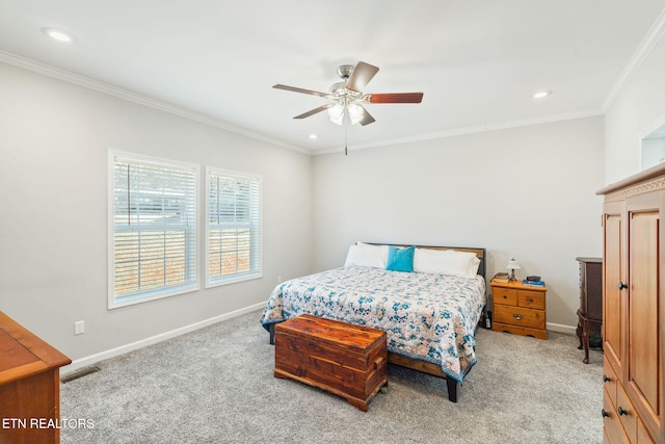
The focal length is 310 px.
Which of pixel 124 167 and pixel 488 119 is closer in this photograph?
pixel 124 167

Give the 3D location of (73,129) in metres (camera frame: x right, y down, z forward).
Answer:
(-2.37, -0.85, 2.81)

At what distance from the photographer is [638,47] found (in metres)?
2.28

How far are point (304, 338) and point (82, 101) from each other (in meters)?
2.98

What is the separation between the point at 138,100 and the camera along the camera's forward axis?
3252 millimetres

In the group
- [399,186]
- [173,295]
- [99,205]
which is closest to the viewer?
[99,205]

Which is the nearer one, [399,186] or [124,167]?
[124,167]

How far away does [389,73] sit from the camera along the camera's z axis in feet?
8.89

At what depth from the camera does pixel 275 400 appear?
2.35 m

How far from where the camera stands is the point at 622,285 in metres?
1.13

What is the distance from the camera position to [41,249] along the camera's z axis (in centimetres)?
263

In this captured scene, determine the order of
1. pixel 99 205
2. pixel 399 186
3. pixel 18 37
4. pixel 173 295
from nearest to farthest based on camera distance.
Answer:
pixel 18 37, pixel 99 205, pixel 173 295, pixel 399 186

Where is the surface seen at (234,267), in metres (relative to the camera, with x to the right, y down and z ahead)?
(-1.40, 0.65, 4.40)

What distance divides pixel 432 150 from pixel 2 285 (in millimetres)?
4912

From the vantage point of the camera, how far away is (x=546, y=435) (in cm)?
197

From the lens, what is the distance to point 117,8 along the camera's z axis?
1.90 m

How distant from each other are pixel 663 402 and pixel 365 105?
10.7 feet

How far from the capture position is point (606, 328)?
1.42m

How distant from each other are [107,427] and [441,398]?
7.73 ft

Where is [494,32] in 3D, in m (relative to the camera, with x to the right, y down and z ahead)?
(1.12, -1.31, 2.13)

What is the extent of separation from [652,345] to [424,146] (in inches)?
162

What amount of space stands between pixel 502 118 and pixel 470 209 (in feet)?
4.07

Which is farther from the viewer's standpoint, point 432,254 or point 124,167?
point 432,254
